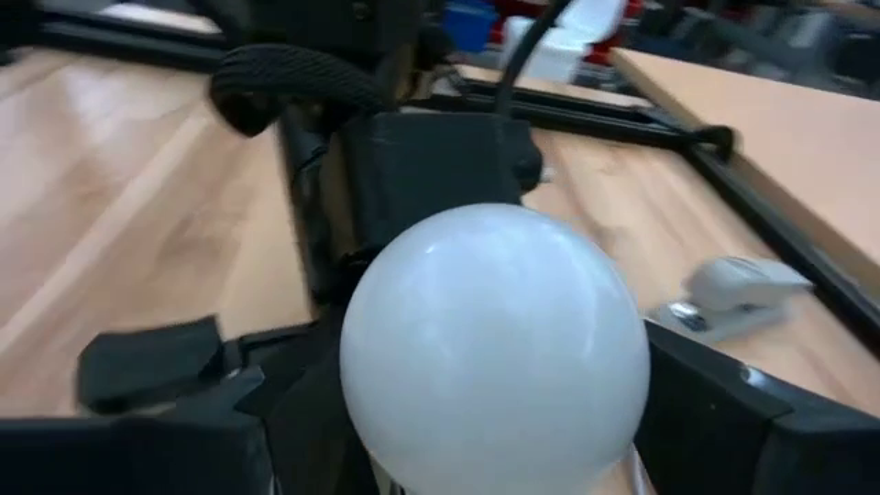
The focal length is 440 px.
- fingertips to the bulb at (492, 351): 4.0cm
